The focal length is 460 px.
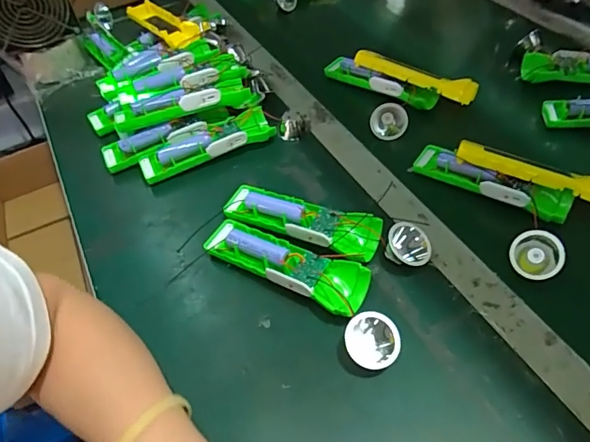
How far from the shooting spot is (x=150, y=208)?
52.6cm

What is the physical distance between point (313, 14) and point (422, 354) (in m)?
0.734

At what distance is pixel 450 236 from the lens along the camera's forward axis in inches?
18.14

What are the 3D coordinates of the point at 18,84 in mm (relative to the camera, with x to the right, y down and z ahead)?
(-584, -288, 988)

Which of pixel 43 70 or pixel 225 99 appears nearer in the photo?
pixel 225 99

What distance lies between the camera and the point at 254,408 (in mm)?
371

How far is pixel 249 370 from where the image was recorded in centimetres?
39.2

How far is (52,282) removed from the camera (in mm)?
346

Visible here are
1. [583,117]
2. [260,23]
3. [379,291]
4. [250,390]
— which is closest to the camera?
[250,390]

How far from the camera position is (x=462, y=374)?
37.0 centimetres

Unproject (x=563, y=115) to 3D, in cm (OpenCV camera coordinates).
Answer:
(33.4, -13.1, 56.4)

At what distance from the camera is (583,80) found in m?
0.606

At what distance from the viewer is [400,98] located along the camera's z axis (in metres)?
0.596

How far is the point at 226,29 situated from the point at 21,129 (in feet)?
1.785

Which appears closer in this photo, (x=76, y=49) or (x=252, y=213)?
(x=252, y=213)

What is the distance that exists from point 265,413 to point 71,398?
143mm

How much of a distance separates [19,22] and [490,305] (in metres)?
0.710

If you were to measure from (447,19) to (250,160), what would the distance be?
1.072 meters

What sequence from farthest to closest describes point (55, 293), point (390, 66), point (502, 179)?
point (390, 66) → point (502, 179) → point (55, 293)

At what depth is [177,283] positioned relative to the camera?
451mm

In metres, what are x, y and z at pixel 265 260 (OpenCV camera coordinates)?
(-0.028, 0.037, 0.433)

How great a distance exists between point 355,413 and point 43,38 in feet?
2.200

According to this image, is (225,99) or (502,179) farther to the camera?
(225,99)
